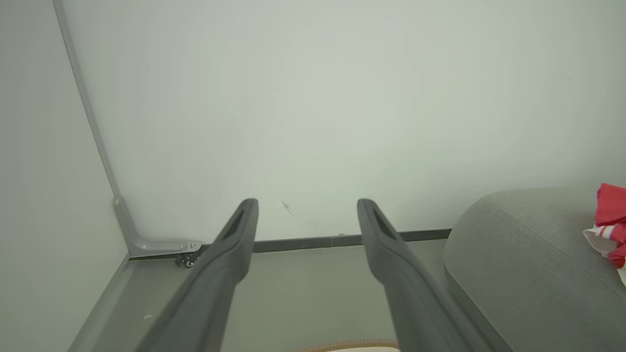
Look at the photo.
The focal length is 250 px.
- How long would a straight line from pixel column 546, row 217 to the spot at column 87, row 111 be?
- That's roughly 1078 millimeters.
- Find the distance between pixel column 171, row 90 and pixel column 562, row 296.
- ~929 millimeters
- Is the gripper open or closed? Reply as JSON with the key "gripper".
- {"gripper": "open"}
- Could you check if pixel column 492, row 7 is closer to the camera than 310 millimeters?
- nope
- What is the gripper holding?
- Nothing
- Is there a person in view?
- No, nobody is visible.
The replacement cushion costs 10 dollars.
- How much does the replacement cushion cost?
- The replacement cushion costs 10 dollars.
